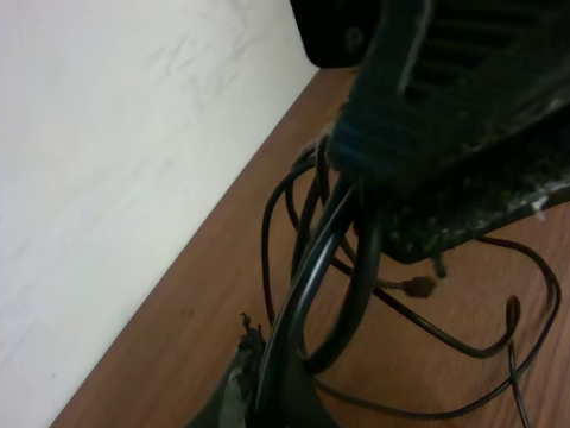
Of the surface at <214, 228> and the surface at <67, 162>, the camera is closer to the surface at <67, 162>.
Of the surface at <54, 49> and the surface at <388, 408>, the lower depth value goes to the surface at <388, 408>.
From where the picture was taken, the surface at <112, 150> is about 422mm away.
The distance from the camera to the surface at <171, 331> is 437mm.
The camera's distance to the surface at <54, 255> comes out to 392mm.
